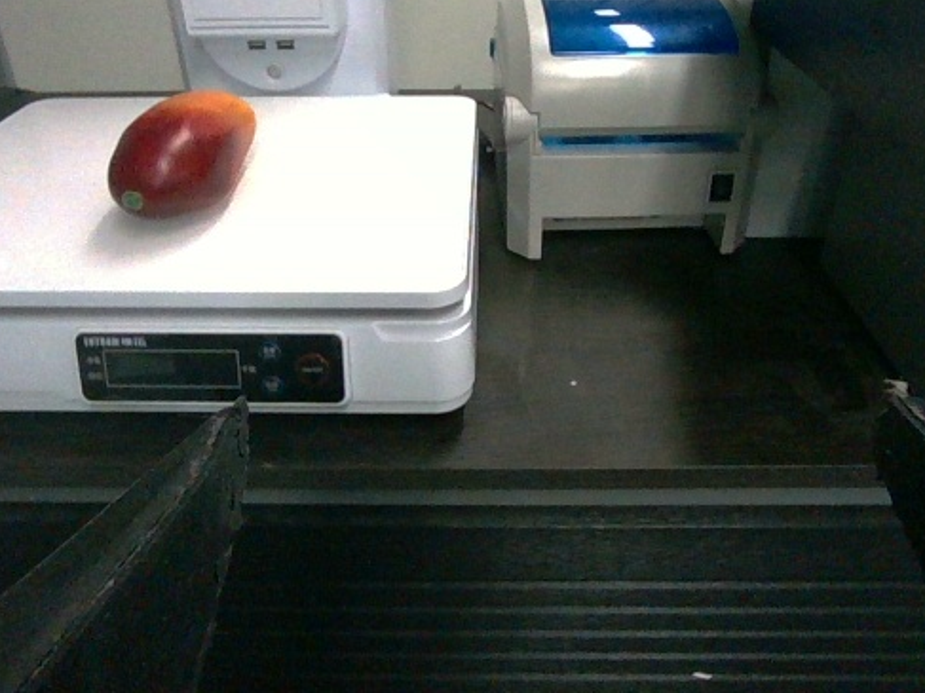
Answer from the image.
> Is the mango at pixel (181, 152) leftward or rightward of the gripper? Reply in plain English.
That's left.
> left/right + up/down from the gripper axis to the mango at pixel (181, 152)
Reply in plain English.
Shift 0.165 m left and 0.082 m down.
